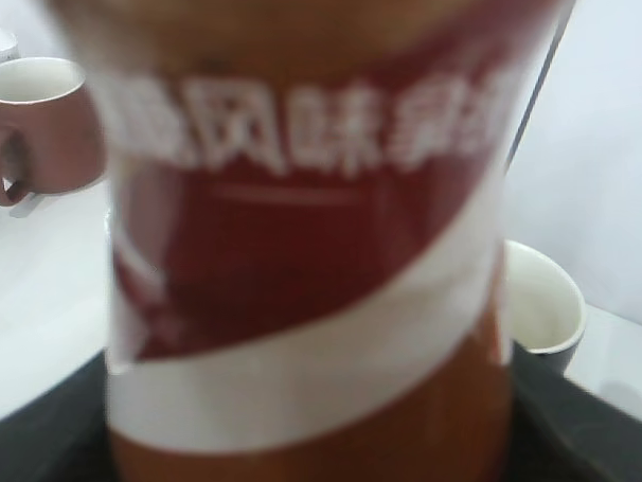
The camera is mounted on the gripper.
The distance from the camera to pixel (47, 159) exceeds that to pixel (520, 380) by 12.0in.
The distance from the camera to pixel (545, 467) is 2.6in.
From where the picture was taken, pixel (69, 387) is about 3.2in away.
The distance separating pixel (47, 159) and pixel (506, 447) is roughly 15.7in.
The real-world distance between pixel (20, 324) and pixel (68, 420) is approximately 11.4in.
